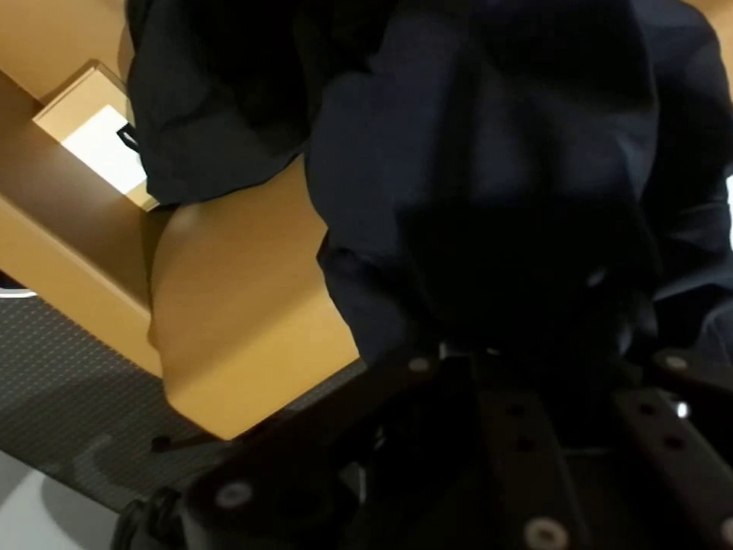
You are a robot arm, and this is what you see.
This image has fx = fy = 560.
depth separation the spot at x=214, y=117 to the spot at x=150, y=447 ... 4 feet.
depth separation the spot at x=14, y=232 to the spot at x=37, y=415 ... 3 feet.
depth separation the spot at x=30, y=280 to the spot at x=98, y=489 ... 4 feet.
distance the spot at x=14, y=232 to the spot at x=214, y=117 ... 1 foot.
